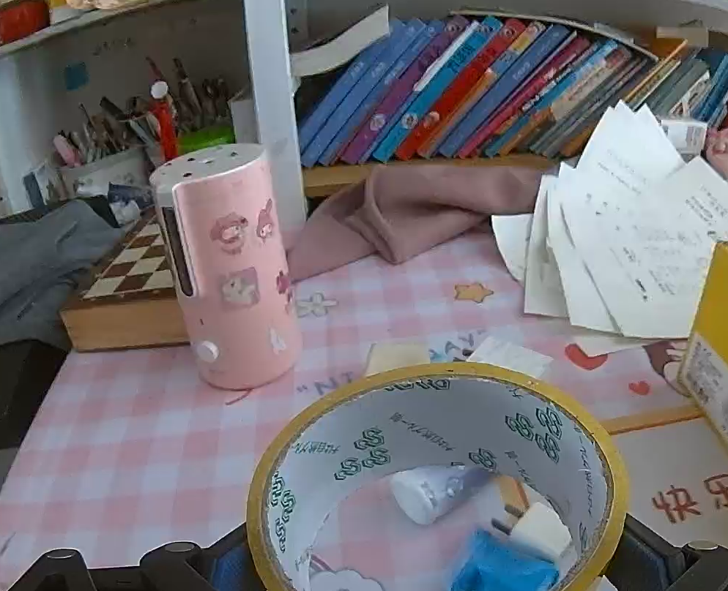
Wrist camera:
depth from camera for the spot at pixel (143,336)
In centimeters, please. I'd say 45.2 cm.
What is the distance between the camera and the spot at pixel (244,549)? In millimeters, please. About 108 mm.
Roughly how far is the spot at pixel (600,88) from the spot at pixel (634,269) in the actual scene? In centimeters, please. Somewhere around 31.3 cm.
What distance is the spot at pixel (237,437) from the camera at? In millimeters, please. Close to 358 mm.
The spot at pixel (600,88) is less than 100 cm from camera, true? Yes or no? Yes.
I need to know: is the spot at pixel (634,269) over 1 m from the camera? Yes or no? No.
